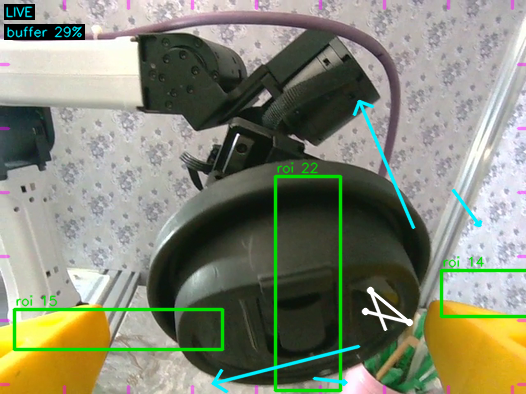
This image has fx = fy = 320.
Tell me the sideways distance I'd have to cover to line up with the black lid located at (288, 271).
Right by 4 mm
